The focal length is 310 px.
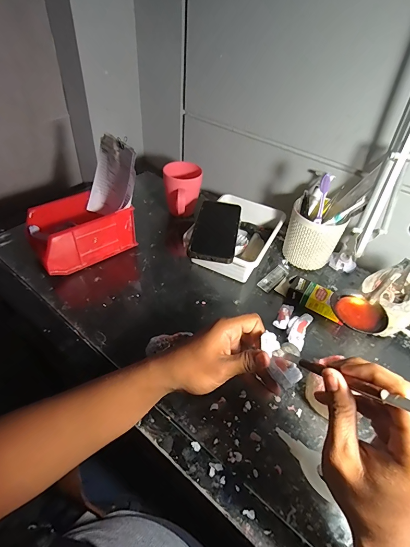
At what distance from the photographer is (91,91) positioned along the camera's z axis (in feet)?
2.137

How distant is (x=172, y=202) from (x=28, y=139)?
0.349 m

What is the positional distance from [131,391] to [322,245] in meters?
0.391

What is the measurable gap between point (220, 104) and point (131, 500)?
2.305ft

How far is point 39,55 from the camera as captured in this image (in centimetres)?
58.9

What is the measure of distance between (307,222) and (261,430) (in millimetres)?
332

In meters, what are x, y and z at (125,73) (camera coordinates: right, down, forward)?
(-0.174, -0.438, 0.686)

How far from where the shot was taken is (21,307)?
0.698 metres

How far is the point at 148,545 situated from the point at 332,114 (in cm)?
66.9

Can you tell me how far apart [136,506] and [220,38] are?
2.553 ft

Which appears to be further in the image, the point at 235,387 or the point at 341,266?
the point at 341,266

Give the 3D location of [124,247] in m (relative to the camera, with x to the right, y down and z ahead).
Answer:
(-0.151, -0.049, 0.589)

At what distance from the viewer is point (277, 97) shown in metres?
0.601

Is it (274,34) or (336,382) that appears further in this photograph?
(274,34)

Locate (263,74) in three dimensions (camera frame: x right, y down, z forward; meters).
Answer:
(0.111, -0.379, 0.596)

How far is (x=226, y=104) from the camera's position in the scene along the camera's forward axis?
2.074ft

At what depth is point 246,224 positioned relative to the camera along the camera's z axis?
0.657 m

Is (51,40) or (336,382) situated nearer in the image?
(336,382)

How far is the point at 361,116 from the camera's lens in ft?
1.663

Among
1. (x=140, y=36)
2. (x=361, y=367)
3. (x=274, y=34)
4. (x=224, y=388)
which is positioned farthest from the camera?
(x=140, y=36)

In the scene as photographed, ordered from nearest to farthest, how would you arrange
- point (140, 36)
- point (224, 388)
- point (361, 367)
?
point (361, 367) → point (224, 388) → point (140, 36)

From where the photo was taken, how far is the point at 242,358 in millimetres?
348

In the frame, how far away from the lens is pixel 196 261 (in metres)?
0.583
